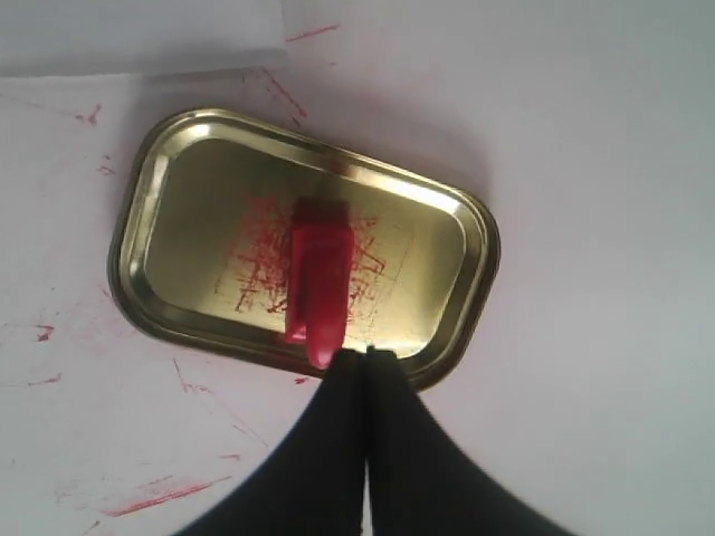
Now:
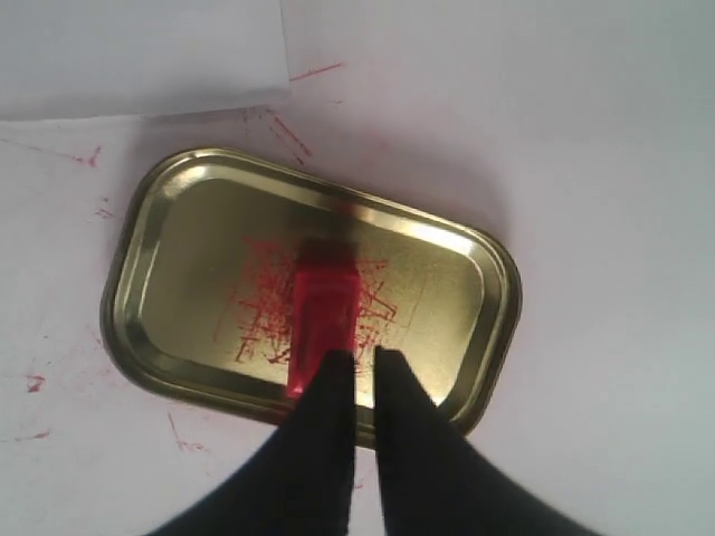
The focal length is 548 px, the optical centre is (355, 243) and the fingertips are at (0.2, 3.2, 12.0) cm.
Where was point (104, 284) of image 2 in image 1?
[110, 239]
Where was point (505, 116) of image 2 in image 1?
[488, 82]
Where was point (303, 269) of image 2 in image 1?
[300, 226]
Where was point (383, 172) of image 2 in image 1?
[375, 133]
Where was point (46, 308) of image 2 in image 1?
[52, 262]
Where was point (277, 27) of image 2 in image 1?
out of view
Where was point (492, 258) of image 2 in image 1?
[474, 216]
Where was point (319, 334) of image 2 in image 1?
[315, 288]
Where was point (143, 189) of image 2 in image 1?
[145, 147]
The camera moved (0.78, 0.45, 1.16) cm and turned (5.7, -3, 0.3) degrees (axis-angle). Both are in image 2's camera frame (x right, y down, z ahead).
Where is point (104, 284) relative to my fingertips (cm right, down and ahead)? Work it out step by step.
Match in image 1: (110, 239)
Lens distortion: small
Without the rotation = (110, 239) rotated by (-5.7, 3, -0.3) degrees = (143, 294)
Shift in x = 143 - 104 = 39 px
Pixels from centre = 143 - 355 = -212 px
Depth = (focal length × move right - pixels from centre × move ahead) / shift = (548 × 0.78 - (-212) × 1.16) / 39 = (427.44 - (-245.92)) / 39 = 673.36 / 39 = 17.3 cm
Right of the camera = (x - centre x) × depth / focal length = (104 - 355) × 17.3 / 548 = -7.9 cm
Down from the camera = (y - centre y) × depth / focal length = (284 - 243) × 17.3 / 548 = 1.3 cm
Offset = (right, down, depth) - fingertips = (-7.9, 1.3, 17.3) - (0.2, 3.2, 12.0) = (-8.1, -1.9, 5.3) cm
If I closed now, would that point be between the fingertips? no
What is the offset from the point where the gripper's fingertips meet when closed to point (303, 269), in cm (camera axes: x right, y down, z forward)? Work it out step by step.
Match in image 1: (300, 226)
Lens distortion: small
Without the rotation = (300, 226) rotated by (-5.7, 3, -0.3) degrees = (329, 281)
Shift in x = 329 - 303 = 26 px
Pixels from centre = 329 - 355 = -26 px
Depth = (focal length × move right - pixels from centre × move ahead) / shift = (548 × 0.78 - (-26) × 1.16) / 26 = (427.44 - (-30.16)) / 26 = 457.6 / 26 = 17.6 cm
Right of the camera = (x - centre x) × depth / focal length = (303 - 355) × 17.6 / 548 = -1.7 cm
Down from the camera = (y - centre y) × depth / focal length = (269 - 243) × 17.6 / 548 = 0.8 cm
Offset = (right, down, depth) - fingertips = (-1.7, 0.8, 17.6) - (0.2, 3.2, 12.0) = (-1.9, -2.4, 5.6) cm
If I closed now, would that point be between the fingertips? no
